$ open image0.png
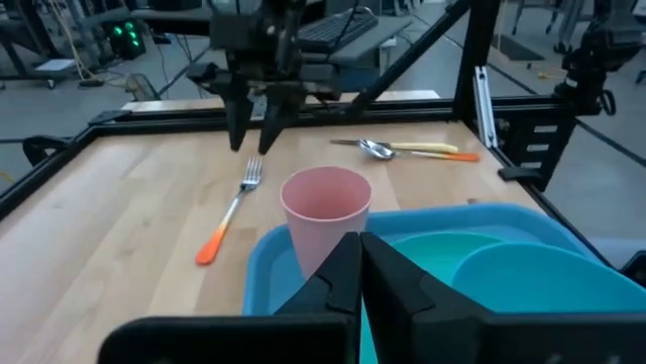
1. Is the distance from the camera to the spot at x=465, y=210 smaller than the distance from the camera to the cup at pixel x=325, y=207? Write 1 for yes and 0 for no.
0
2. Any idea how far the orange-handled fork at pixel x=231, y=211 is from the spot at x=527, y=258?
around 0.347 m
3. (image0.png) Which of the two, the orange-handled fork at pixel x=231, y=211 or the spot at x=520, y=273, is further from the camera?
the orange-handled fork at pixel x=231, y=211
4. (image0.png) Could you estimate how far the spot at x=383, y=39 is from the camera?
around 1.032 m
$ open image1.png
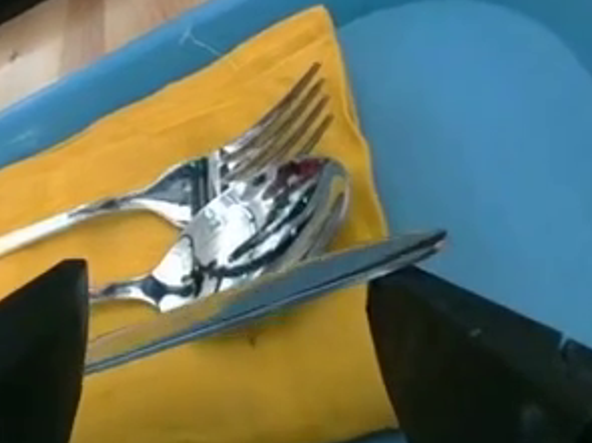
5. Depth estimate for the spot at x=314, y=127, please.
around 0.174 m
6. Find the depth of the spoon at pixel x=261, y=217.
around 0.167 m
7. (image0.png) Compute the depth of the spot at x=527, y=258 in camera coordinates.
around 0.263 m
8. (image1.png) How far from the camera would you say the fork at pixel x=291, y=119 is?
around 0.180 m
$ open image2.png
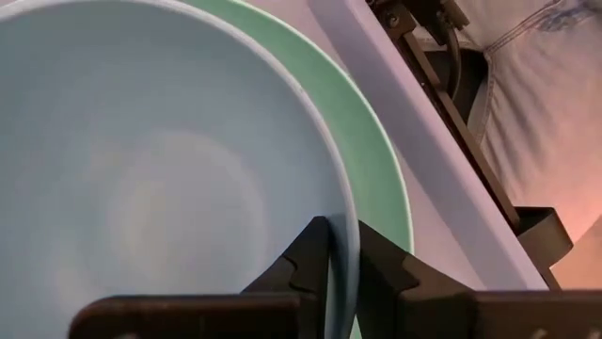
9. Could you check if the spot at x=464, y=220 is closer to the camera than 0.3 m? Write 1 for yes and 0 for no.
1
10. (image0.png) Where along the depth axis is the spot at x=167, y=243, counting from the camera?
around 0.405 m
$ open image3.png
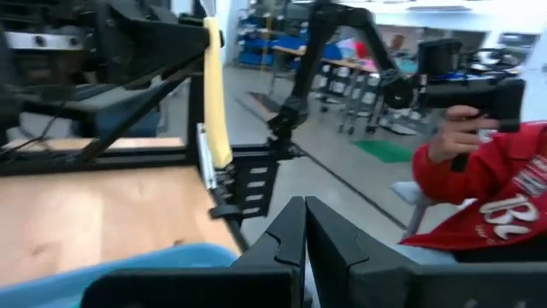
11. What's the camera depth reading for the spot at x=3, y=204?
around 0.439 m
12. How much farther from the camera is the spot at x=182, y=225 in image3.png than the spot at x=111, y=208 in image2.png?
0.339 m
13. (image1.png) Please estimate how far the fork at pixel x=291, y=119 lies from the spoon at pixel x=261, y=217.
around 0.031 m
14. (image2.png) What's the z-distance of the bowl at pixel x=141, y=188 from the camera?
around 0.131 m
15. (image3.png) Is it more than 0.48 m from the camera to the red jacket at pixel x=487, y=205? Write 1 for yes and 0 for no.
1
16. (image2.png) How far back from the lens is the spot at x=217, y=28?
around 0.090 m
